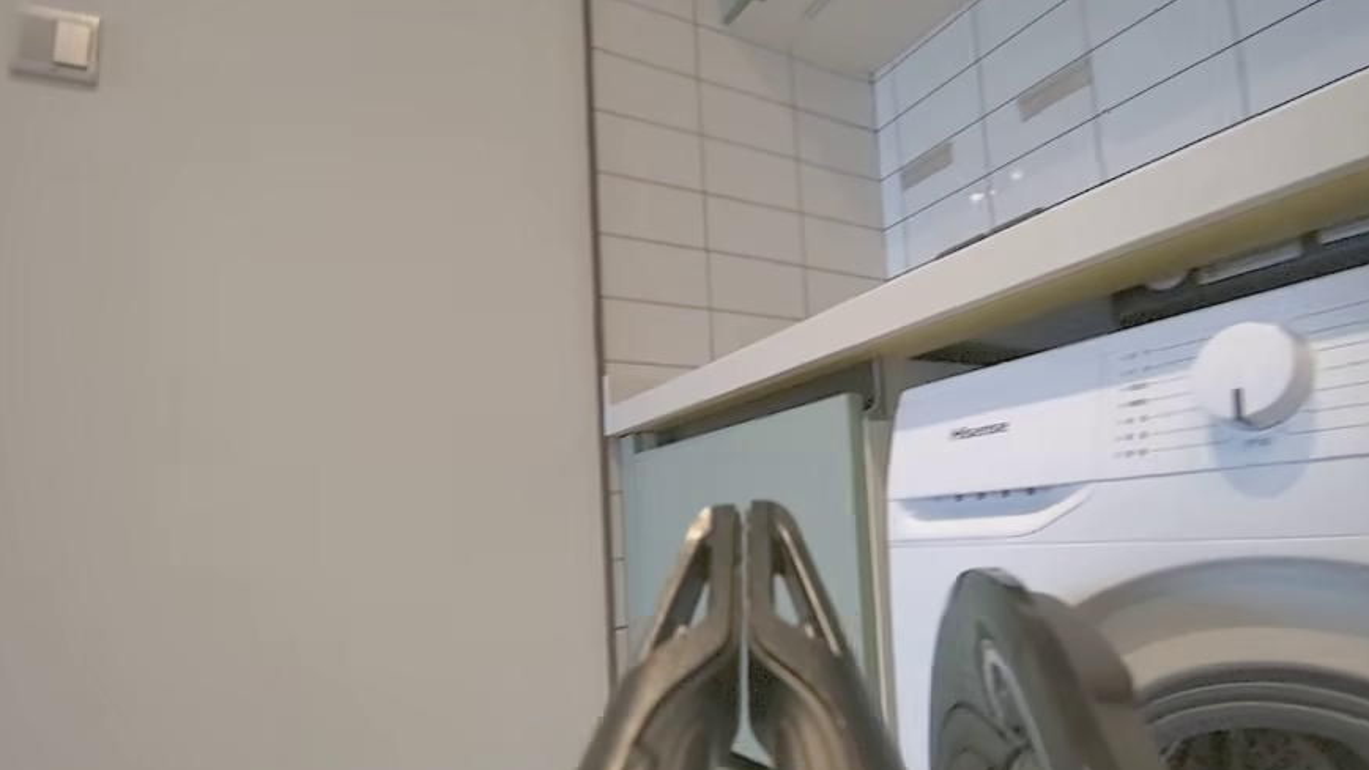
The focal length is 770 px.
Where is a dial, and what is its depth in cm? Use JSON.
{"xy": [1254, 361], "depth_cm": 39.6}
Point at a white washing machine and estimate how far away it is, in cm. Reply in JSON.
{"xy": [1354, 507], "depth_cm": 33.9}
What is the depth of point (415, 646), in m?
1.015
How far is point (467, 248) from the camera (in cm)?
110.4
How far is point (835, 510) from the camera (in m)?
0.695
